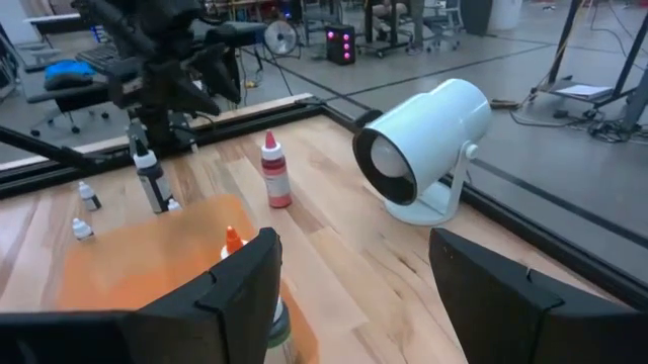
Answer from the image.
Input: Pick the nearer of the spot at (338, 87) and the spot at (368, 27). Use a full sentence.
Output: Looking at the spot at (338, 87) and the spot at (368, 27), what sits nearer the lens is the spot at (338, 87).
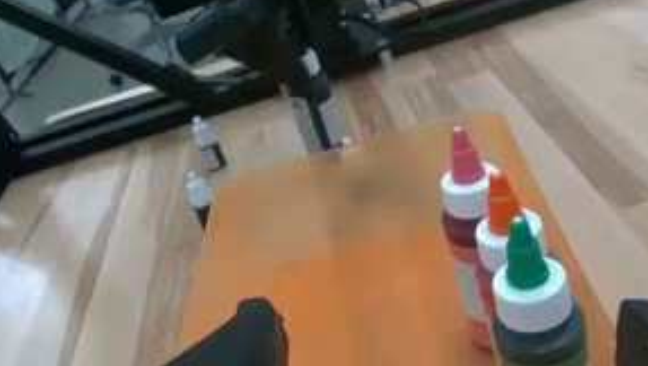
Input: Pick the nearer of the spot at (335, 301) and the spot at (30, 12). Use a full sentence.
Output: Looking at the spot at (335, 301) and the spot at (30, 12), what sits nearer the lens is the spot at (335, 301).
